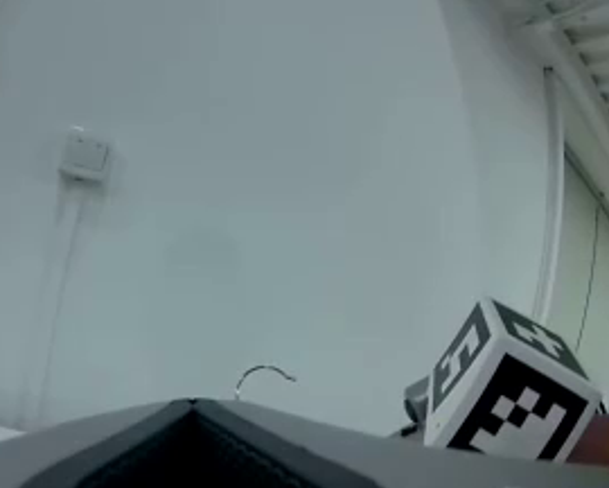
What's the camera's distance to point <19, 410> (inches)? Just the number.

18.3

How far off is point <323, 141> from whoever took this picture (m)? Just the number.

0.815

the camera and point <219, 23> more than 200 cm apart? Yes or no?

no

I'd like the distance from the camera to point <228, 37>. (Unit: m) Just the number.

0.666

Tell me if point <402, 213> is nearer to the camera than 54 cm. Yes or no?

no

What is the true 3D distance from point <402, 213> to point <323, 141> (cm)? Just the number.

32.3

